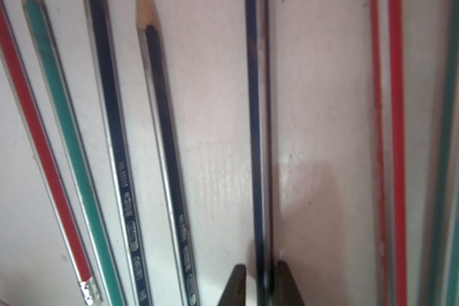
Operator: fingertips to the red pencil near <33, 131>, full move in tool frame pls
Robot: Left: 12.1 centimeters, then up: 3.3 centimeters, then forward: 5.3 centimeters
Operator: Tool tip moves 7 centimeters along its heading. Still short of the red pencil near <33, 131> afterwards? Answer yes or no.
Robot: No
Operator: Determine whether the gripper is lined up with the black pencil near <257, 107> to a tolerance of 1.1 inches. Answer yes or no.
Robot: No
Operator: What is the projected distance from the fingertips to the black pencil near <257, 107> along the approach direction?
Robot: Around 1.6 centimeters
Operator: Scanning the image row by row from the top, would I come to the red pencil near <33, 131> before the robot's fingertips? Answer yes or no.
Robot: Yes
